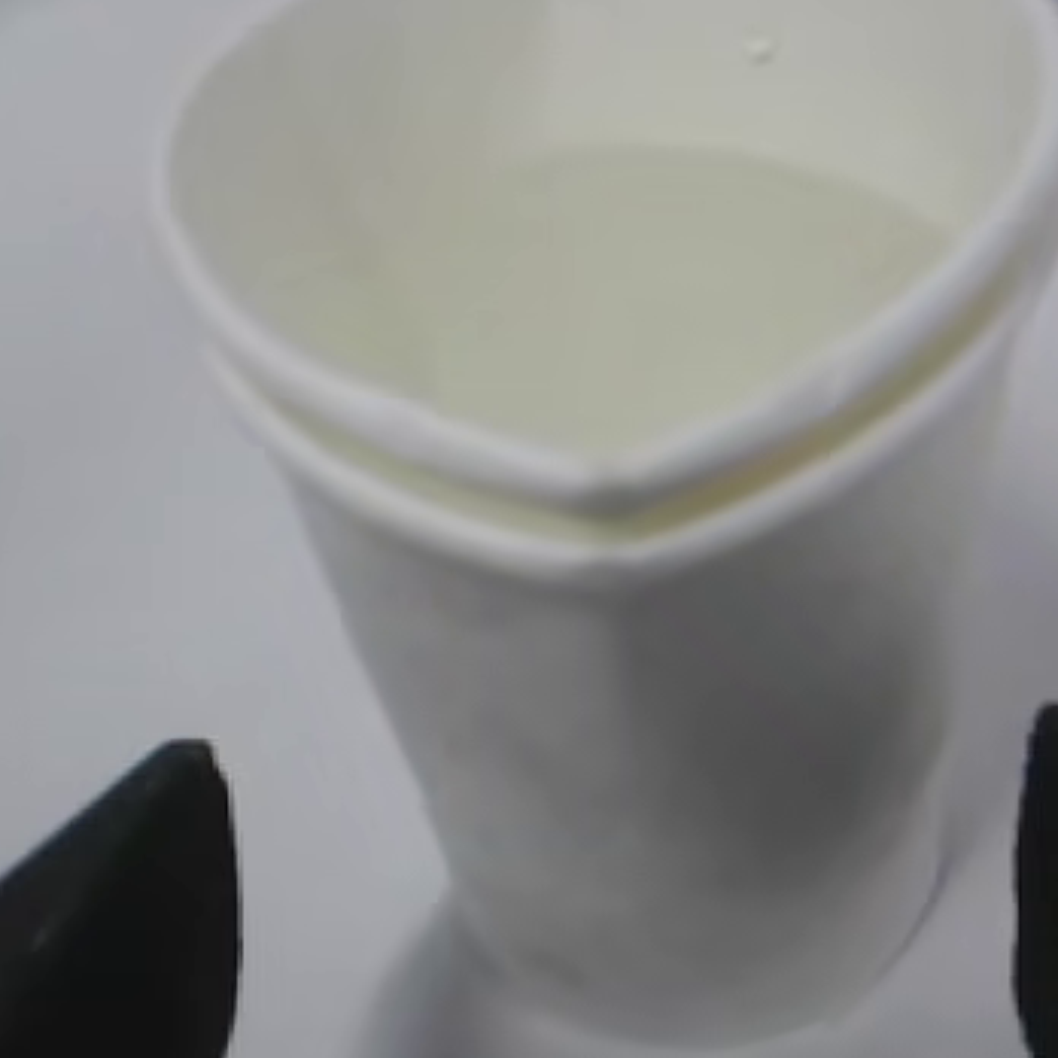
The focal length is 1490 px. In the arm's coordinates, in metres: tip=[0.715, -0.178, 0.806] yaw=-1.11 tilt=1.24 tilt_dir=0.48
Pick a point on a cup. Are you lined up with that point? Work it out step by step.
Cup: at (603, 524)
Spot straight below the gripper: (626, 847)
Error right in the image ≈ 0.000 m
Error up in the image ≈ -0.010 m (measured in the arm's xy plane; from this camera angle, the point appears above the landing spot)
Image right, in the arm's axes = (cos(yaw), sin(yaw)) = (cos(-1.11), sin(-1.11)) = (0.445, -0.896)
Image up, in the arm's axes = (-sin(yaw), cos(yaw)) = (0.896, 0.445)
Move = error right * image right + error up * image up = 0.000 * (0.445, -0.896) + (-0.010) * (0.896, 0.445) = (-0.009, -0.004) m
Target = tip + move = (0.715, -0.178) + (-0.009, -0.004) = (0.706, -0.182) m
Distance to move = sqrt((-0.009)^2 + (-0.004)^2) = 0.010 m
Lined up (within 0.02 m)? 0.010 < 0.02, so yes
